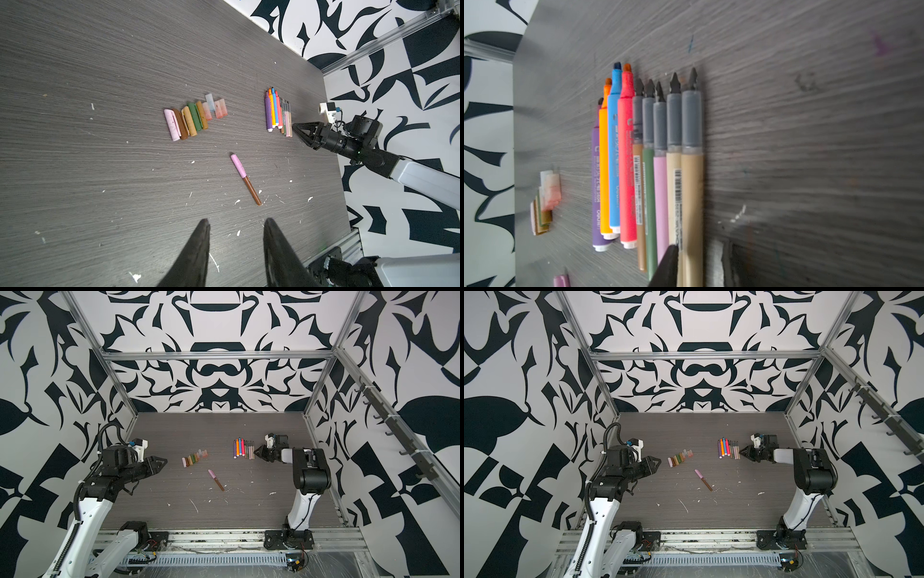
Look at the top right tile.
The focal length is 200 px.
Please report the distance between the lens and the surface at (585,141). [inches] Roughly 9.0 inches.
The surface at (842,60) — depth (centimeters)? 6.6 centimeters from the camera.
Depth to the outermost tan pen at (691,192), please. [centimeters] I'd say 10.2 centimeters.
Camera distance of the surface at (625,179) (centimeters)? It's 13.9 centimeters away.
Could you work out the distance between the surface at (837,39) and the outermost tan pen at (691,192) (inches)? About 3.4 inches.
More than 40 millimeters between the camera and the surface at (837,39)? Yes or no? Yes.
